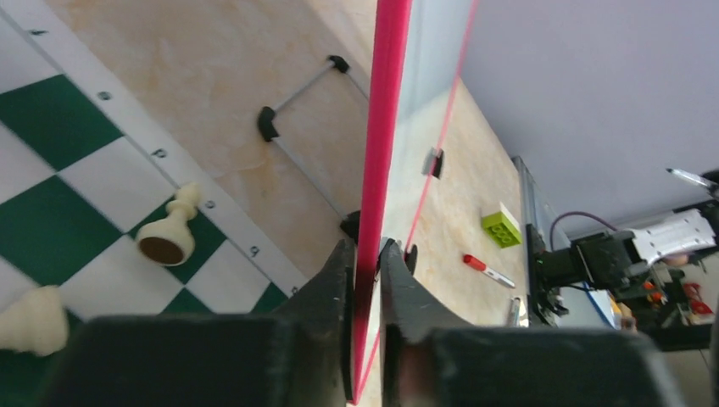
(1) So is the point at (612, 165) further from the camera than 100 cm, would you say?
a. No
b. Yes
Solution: a
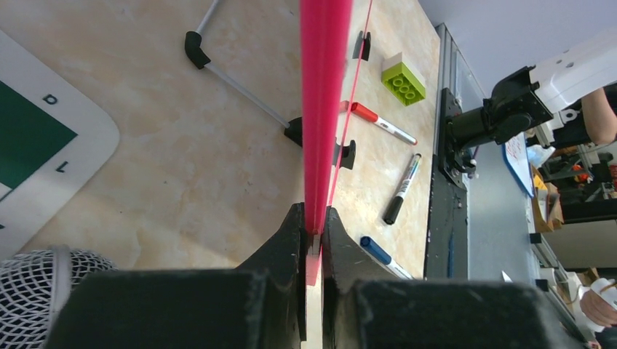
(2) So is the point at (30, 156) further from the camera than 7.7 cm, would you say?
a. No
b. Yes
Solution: b
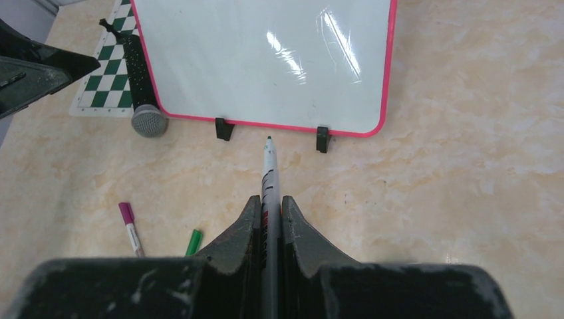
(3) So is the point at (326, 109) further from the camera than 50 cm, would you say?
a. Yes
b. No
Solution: b
